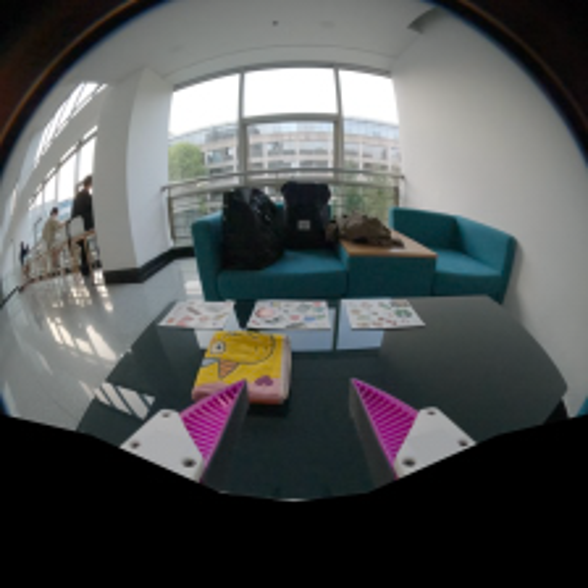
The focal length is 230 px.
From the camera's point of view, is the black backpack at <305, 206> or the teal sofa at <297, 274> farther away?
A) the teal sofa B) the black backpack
B
